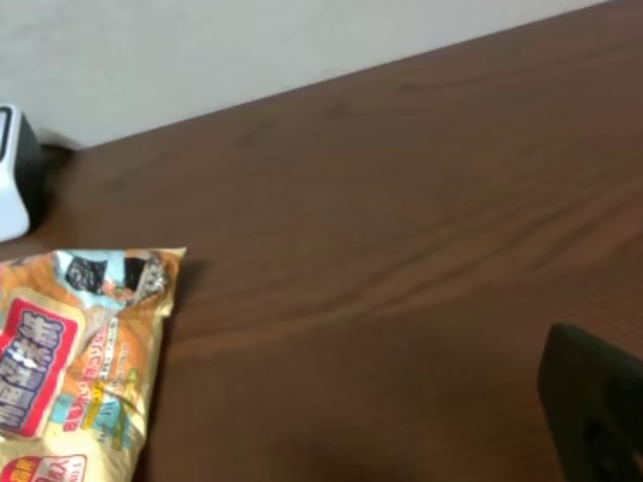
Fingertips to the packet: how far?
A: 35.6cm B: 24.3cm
B
